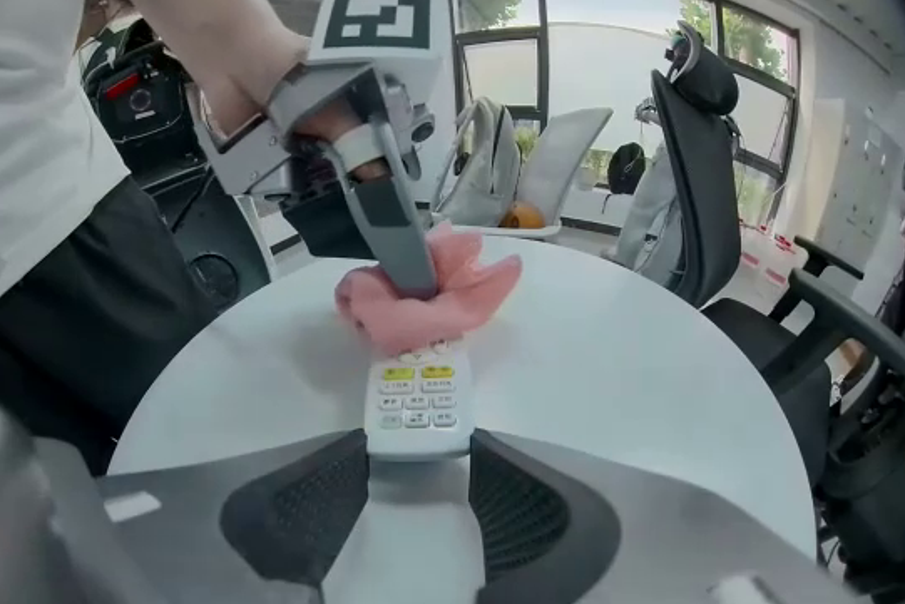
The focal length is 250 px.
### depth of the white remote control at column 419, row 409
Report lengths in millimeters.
The camera is 112 mm from the white remote control at column 419, row 409.

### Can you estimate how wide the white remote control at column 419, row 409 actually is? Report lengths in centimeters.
Looks like 5.0 cm.

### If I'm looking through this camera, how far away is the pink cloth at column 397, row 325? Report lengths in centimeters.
It's 13.5 cm away.

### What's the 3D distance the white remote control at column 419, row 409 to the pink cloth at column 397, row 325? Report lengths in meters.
They're about 0.045 m apart.

